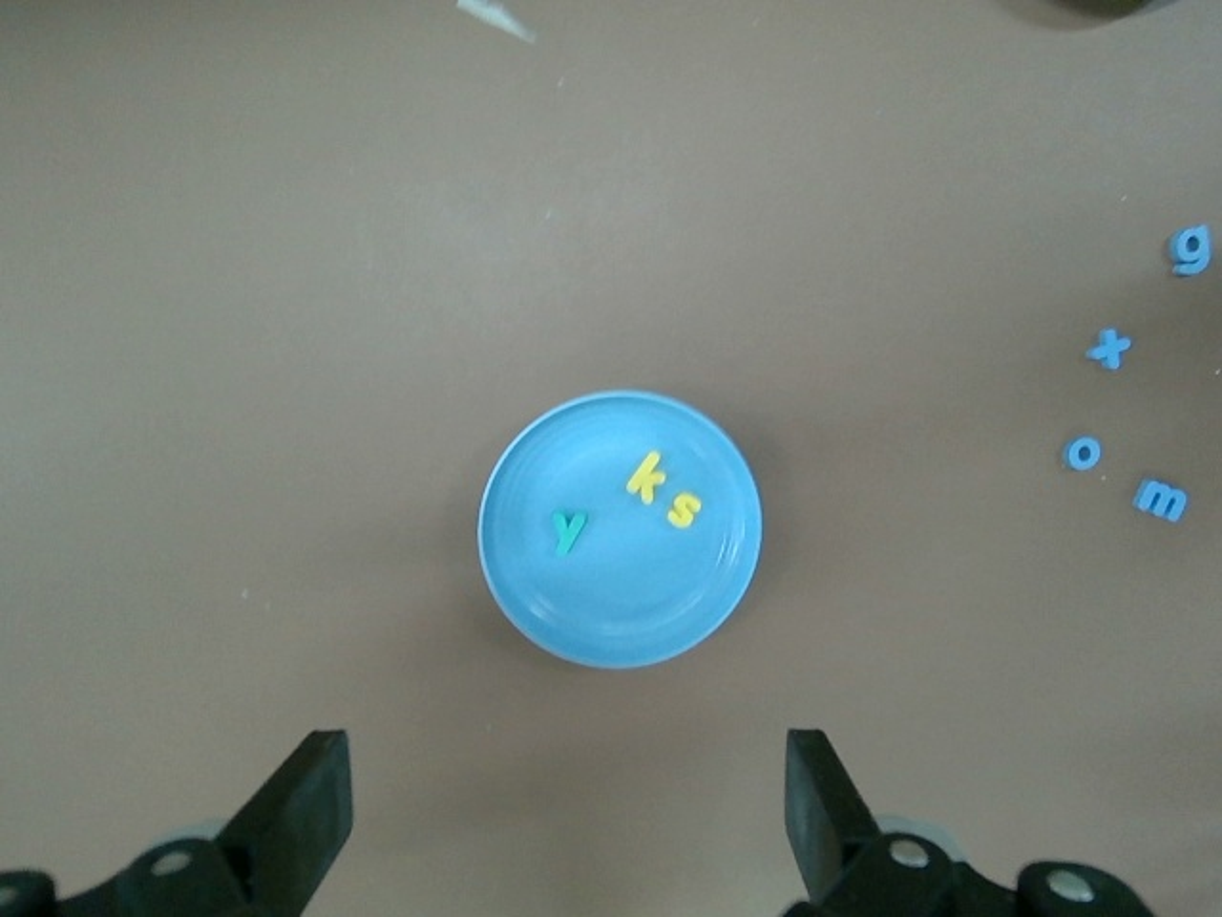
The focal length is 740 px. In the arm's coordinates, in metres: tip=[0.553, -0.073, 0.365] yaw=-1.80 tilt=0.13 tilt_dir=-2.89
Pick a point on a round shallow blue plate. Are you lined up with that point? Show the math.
Round shallow blue plate: at (621, 524)
Going straight down, the gripper lands at: (570, 452)
Gap right in the picture ≈ 0.035 m
Gap up in the picture ≈ -0.053 m
Picture right, in the arm's axes = (cos(yaw), sin(yaw)) = (cos(-1.80), sin(-1.80)) = (-0.227, -0.974)
Picture up, in the arm's axes = (-sin(yaw), cos(yaw)) = (0.974, -0.227)
Move = gap right * picture right + gap up * picture up = 0.035 * (-0.227, -0.974) + (-0.053) * (0.974, -0.227) = (-0.060, -0.022) m
New position = tip + move = (0.553, -0.073) + (-0.060, -0.022) = (0.493, -0.095) m
Distance to move = sqrt((-0.060)^2 + (-0.022)^2) = 0.064 m
Lined up (within 0.02 m)? 0.064 >= 0.02, so no
